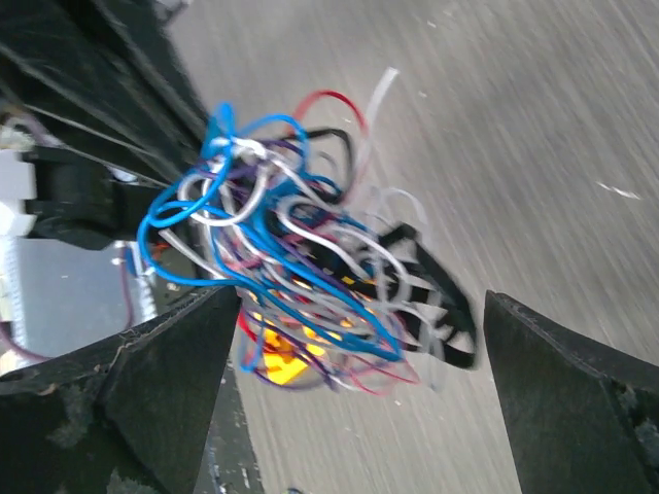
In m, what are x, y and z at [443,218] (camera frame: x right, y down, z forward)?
(0.086, -0.021, 0.328)

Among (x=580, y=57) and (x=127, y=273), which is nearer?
(x=580, y=57)

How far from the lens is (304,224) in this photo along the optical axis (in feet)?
0.487

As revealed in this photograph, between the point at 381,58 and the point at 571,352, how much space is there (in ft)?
1.109

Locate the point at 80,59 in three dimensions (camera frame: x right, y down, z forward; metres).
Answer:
(-0.072, -0.054, 0.135)

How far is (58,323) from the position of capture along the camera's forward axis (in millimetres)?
704

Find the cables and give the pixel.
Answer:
(283,247)

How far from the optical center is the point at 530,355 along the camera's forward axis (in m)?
0.103

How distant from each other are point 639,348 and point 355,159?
25.0 cm

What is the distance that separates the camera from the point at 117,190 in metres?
0.470

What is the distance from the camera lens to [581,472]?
0.079 m

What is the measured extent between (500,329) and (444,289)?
0.030 m

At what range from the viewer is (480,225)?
12.20 inches

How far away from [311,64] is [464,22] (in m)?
0.152

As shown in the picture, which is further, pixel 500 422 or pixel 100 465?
pixel 500 422

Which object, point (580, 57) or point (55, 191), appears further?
point (55, 191)

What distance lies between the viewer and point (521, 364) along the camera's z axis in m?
0.109

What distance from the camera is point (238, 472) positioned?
444mm
